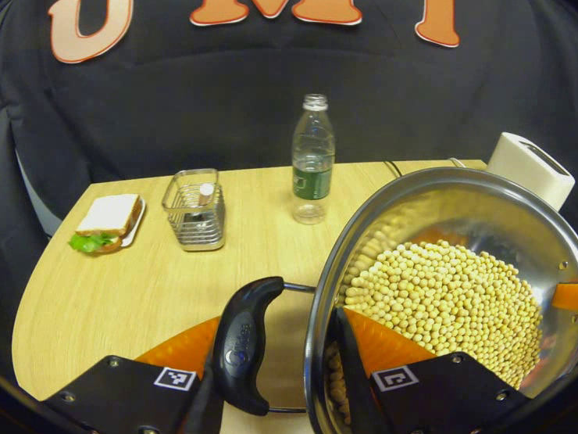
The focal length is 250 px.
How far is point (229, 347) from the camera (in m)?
0.09
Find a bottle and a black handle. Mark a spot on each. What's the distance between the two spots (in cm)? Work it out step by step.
Bottle: pixel (314, 143), depth ≈ 32.5 cm
Black handle: pixel (237, 350), depth ≈ 8.5 cm
Offset in the image plane ≈ 16.6 cm
Depth offset = 32.5 - 8.5 = 24.0 cm
Total distance = √(offset in the image plane² + depth offset²) = √(16.6² + 24.0²) = 29.2 cm
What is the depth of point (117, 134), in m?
0.53
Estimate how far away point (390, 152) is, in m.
0.62
